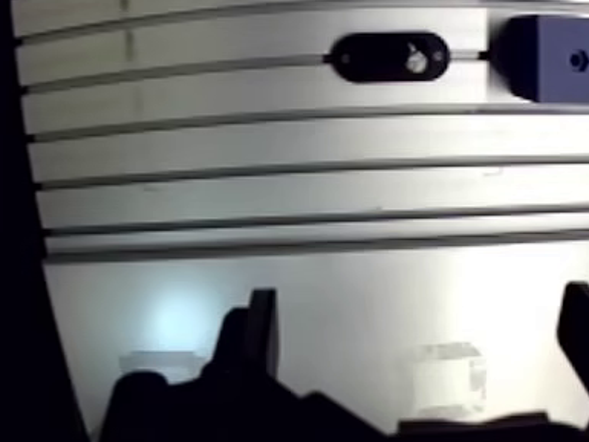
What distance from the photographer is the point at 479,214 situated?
553 millimetres

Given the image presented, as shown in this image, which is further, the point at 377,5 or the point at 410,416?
the point at 410,416

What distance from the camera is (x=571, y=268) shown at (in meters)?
0.550

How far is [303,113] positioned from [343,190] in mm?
81

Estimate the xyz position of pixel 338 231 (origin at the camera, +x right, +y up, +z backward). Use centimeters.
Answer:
(4.2, -1.0, -56.3)

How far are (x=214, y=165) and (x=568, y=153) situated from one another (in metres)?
0.343

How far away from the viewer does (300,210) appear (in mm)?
558

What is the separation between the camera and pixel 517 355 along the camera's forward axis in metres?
0.585

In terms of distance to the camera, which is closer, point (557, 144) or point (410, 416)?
point (557, 144)

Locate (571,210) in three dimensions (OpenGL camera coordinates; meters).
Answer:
(0.279, 0.012, -0.546)

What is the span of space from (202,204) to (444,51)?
26.7cm

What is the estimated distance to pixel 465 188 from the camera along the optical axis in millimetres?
544

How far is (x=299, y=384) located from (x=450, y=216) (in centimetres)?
23.5

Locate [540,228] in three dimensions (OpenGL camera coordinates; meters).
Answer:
(0.246, -0.007, -0.552)

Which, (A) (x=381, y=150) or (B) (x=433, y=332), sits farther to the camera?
(B) (x=433, y=332)

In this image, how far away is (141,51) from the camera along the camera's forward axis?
1.704ft

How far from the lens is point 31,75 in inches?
20.82

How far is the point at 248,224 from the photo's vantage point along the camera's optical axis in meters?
0.568

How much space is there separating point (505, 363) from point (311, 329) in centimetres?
21.3

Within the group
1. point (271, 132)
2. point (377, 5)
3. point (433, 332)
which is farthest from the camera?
point (433, 332)

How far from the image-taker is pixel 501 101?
51.7cm

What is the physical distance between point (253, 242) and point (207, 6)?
0.228 meters

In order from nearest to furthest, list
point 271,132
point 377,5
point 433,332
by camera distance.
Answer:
point 377,5 < point 271,132 < point 433,332
